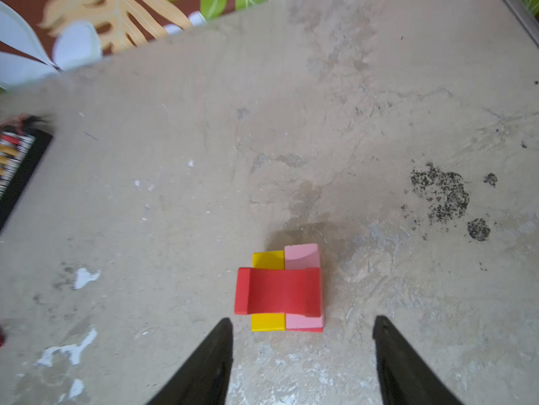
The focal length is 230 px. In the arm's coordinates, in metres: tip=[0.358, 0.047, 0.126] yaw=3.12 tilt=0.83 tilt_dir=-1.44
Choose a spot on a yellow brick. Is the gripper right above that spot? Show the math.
Yellow brick: at (265, 322)
Going straight down, the gripper lands at: (316, 314)
Offset right in the image ≈ -0.042 m
Offset up in the image ≈ -0.007 m
Image right, in the arm's axes = (cos(yaw), sin(yaw)) = (cos(3.12), sin(3.12)) = (-1.000, 0.022)
Image up, in the arm's axes = (-sin(yaw), cos(yaw)) = (-0.022, -1.000)
Move = offset right × image right + offset up × image up = -0.042 × (-1.000, 0.022) + (-0.007) × (-0.022, -1.000) = (0.042, 0.006) m
Target = tip + move = (0.358, 0.047) + (0.042, 0.006) = (0.400, 0.053) m
Length of the move = √(0.042² + 0.006²) = 0.042 m
Lined up (within 0.02 m)? 0.042 ≥ 0.02, so no
